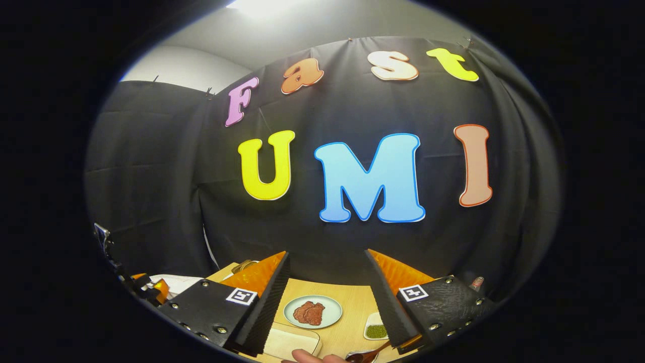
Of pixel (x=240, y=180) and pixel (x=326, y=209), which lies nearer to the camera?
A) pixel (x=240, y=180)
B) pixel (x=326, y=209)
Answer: B) pixel (x=326, y=209)
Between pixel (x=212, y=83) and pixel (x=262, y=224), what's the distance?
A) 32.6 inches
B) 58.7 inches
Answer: B) 58.7 inches
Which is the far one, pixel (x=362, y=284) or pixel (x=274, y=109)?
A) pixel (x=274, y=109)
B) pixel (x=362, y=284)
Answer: A) pixel (x=274, y=109)
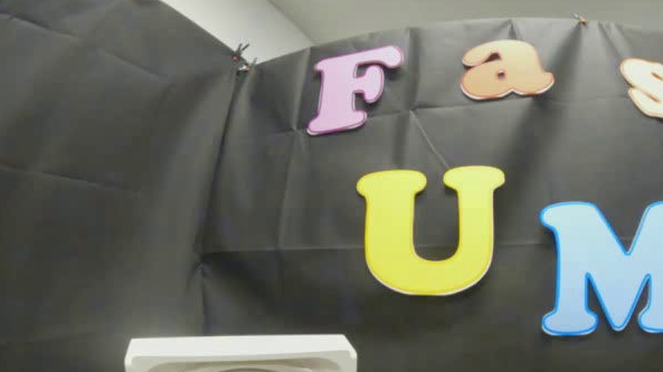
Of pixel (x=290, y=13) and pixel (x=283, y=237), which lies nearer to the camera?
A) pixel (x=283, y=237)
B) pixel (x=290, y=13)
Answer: A) pixel (x=283, y=237)
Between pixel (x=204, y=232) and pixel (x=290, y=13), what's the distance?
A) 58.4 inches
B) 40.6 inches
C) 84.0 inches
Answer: C) 84.0 inches
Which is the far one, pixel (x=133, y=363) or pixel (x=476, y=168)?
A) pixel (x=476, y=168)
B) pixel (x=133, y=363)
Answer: A) pixel (x=476, y=168)
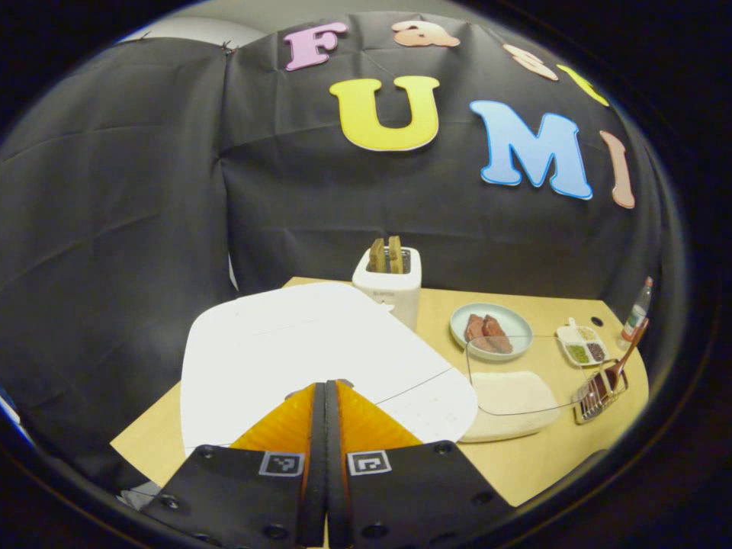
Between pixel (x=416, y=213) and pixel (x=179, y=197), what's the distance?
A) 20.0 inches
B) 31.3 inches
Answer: B) 31.3 inches
